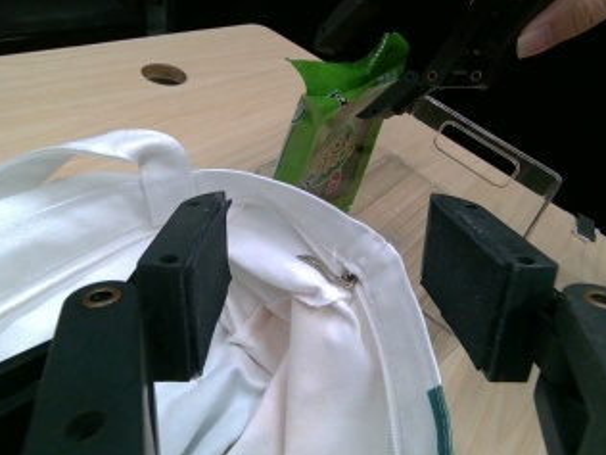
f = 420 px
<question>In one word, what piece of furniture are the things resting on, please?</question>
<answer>Table</answer>
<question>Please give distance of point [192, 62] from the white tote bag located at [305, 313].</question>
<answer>39.5cm</answer>
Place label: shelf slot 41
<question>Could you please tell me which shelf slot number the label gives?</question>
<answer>The label gives shelf slot 41.</answer>
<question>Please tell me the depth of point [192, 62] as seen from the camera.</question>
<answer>49.5cm</answer>
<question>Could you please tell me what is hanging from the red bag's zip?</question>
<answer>The bag is actually white, not red, and a metal zip pull hangs from its zip.</answer>
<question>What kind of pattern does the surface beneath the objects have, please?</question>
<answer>A light wood grain</answer>
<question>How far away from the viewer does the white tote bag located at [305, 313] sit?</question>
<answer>21.3cm</answer>
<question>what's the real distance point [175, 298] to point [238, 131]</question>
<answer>36.4cm</answer>
